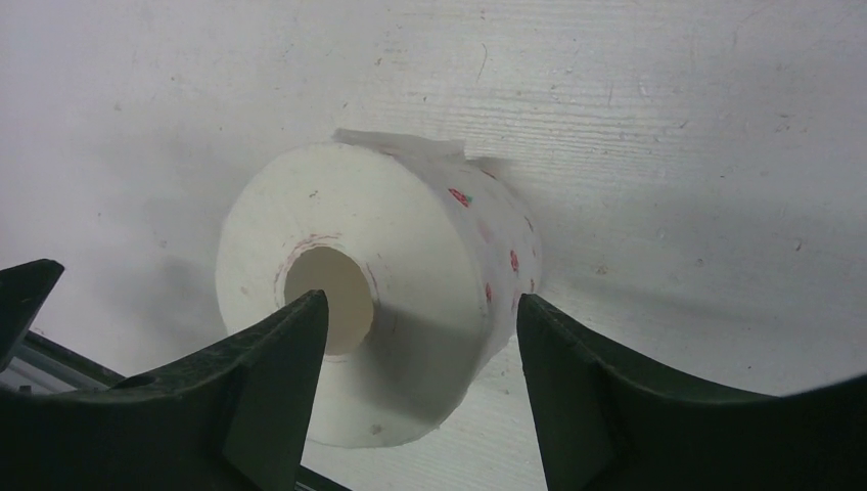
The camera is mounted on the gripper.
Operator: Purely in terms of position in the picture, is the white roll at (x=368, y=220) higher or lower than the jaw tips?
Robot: higher
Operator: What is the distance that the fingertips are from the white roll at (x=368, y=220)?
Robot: 3.2 cm
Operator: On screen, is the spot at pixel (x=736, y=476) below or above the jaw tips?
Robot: below
